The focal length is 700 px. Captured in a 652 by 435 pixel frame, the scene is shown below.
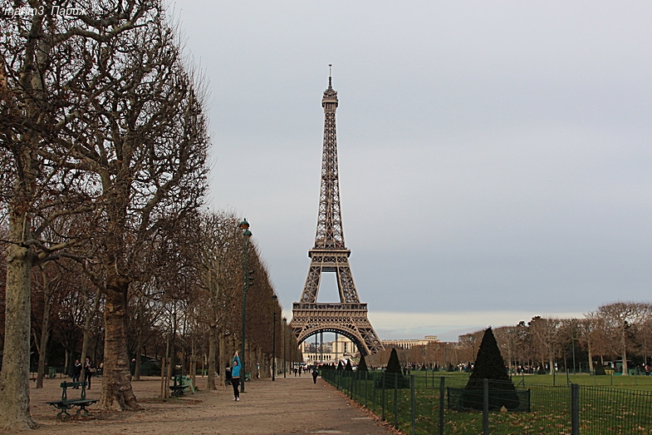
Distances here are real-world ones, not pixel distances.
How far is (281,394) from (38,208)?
76.6 ft

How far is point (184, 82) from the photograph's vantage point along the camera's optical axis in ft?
72.1

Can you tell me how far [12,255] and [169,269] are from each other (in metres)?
6.87

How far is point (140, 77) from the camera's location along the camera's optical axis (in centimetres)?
1953

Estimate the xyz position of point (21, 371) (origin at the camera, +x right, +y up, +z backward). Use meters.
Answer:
(-6.68, -3.37, -15.45)

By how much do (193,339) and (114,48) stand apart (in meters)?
43.6

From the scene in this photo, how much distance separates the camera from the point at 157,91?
2027 cm

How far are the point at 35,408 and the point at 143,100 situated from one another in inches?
399

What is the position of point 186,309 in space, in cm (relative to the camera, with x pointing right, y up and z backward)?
(-935, -618, -4725)

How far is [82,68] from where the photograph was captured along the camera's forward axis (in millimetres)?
15227

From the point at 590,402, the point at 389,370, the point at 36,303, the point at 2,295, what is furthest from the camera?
the point at 36,303

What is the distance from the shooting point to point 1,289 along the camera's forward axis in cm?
4153

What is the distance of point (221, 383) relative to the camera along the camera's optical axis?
145ft

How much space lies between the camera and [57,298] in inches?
2041

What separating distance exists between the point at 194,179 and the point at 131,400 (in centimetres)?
705

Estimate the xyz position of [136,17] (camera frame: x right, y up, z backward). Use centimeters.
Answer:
(-516, 546, -1922)

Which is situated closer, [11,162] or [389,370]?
[11,162]

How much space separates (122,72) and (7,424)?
30.8ft

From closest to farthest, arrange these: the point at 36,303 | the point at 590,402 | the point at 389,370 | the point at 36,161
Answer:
the point at 590,402 < the point at 36,161 < the point at 389,370 < the point at 36,303

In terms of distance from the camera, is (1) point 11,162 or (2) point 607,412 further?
(1) point 11,162

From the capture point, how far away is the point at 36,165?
13.4 meters

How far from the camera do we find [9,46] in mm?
12734

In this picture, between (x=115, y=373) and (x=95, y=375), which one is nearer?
(x=115, y=373)
